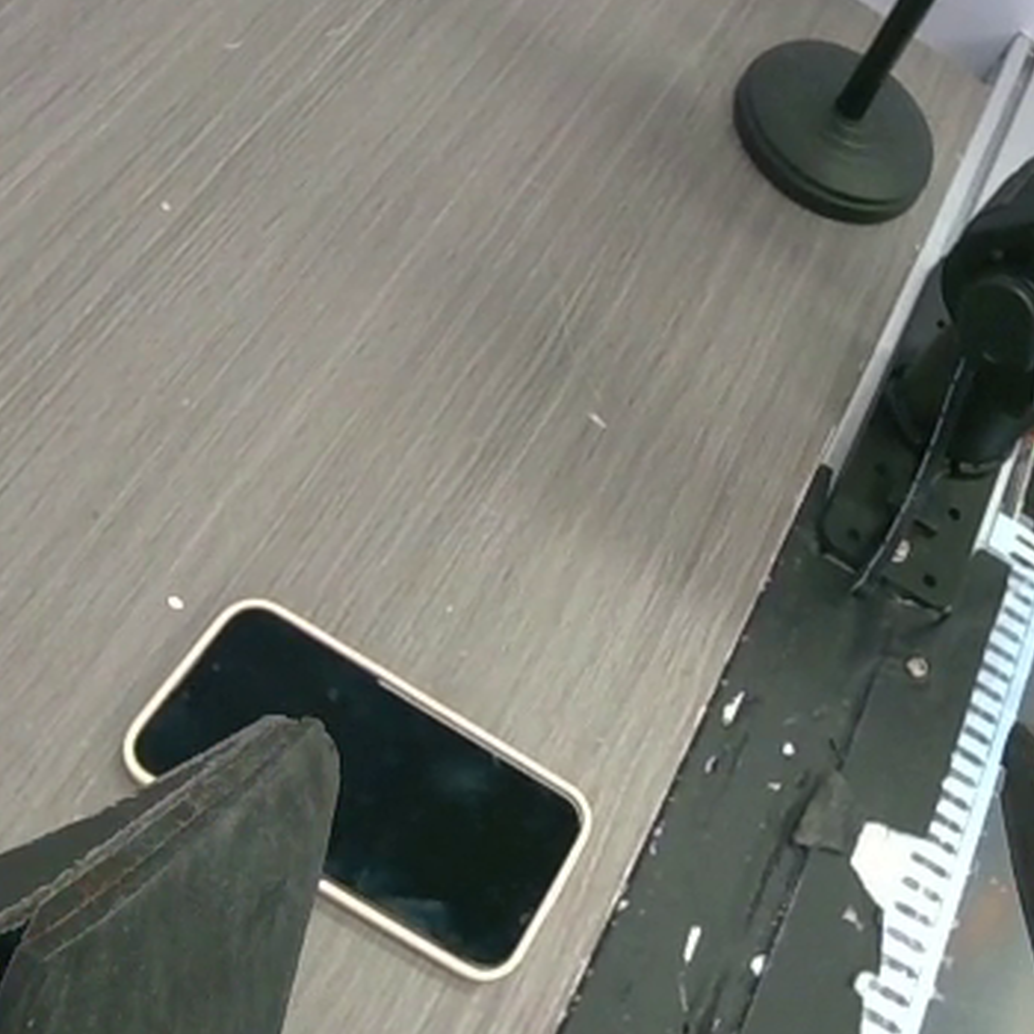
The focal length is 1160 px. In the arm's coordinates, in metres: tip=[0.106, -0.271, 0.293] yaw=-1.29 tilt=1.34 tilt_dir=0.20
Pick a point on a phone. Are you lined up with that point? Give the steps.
Phone: at (456, 846)
Where the gripper would land, going straight down: (401, 997)
Error right in the image ≈ 0.013 m
Error up in the image ≈ 0.049 m
Image right, in the arm's axes = (cos(yaw), sin(yaw)) = (cos(-1.29), sin(-1.29)) = (0.277, -0.961)
Image up, in the arm's axes = (-sin(yaw), cos(yaw)) = (0.961, 0.277)
Move = error right * image right + error up * image up = 0.013 * (0.277, -0.961) + 0.049 * (0.961, 0.277) = (0.051, 0.001) m
Goal = tip + move = (0.106, -0.271) + (0.051, 0.001) = (0.157, -0.270) m
Distance to move = sqrt(0.051^2 + 0.001^2) = 0.051 m
Lined up (within 0.02 m)? 0.051 >= 0.02, so no
